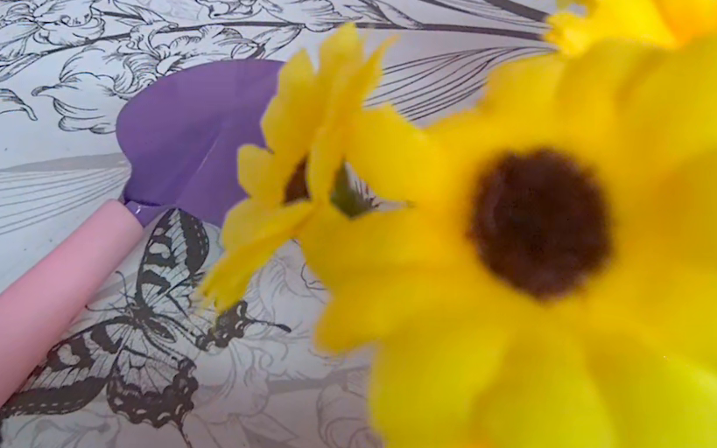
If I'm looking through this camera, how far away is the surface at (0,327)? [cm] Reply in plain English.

Approximately 17.1 cm.

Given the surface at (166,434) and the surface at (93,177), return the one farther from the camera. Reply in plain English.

My answer is the surface at (93,177).

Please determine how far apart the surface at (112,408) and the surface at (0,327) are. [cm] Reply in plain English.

Around 4.1 cm.

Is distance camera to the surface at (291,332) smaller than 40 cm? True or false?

true

